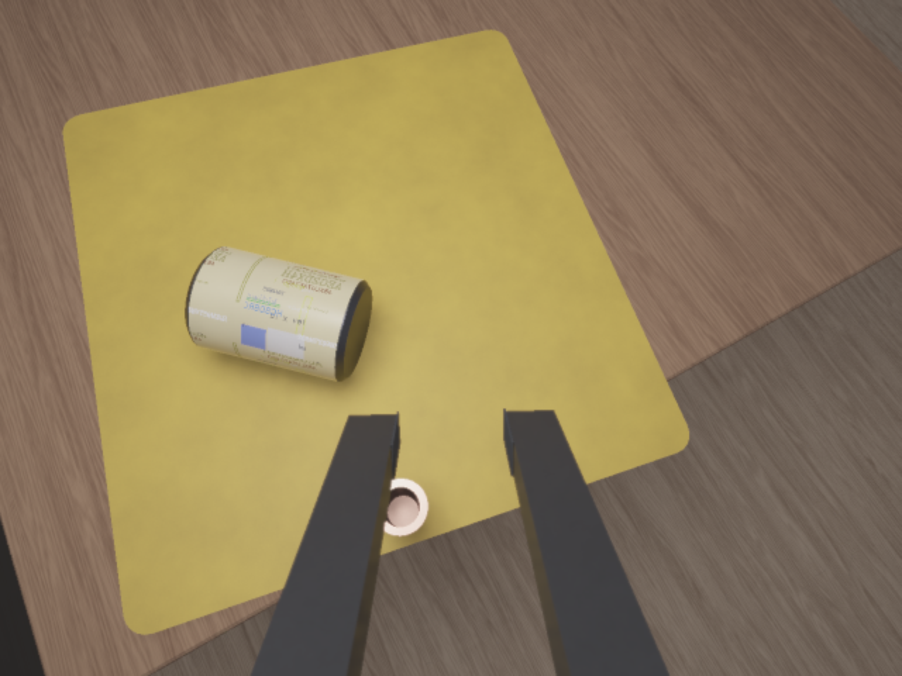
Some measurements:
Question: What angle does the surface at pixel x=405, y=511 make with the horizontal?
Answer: 0°.

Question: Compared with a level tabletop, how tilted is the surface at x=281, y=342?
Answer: 49°.

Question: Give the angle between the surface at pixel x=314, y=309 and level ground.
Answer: 6°.

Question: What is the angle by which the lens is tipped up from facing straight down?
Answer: 20°.

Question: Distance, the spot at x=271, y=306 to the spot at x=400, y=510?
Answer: 16.5cm.

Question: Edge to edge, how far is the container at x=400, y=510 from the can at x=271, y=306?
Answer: 8.0cm.

